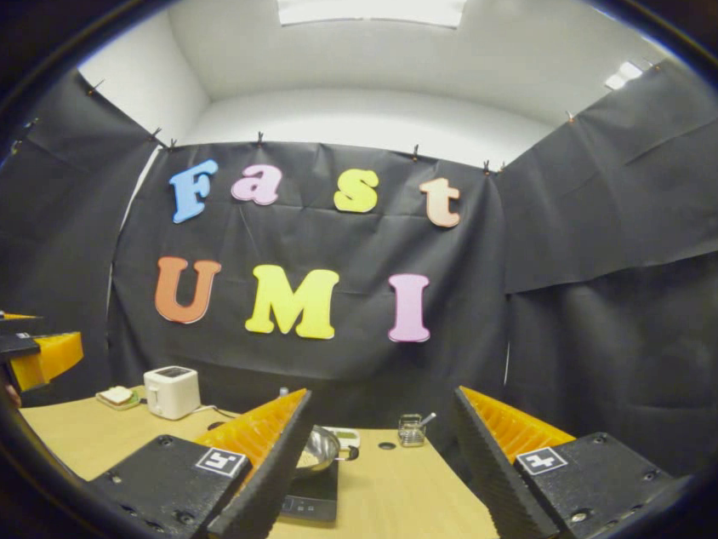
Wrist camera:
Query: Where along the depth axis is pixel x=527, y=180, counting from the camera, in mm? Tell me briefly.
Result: Roughly 1007 mm from the viewpoint.
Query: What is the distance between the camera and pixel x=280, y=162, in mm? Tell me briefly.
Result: Somewhere near 1322 mm.
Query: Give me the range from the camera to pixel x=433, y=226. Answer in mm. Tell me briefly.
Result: 1223 mm, roughly.
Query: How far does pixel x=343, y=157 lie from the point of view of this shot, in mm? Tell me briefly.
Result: About 1350 mm.
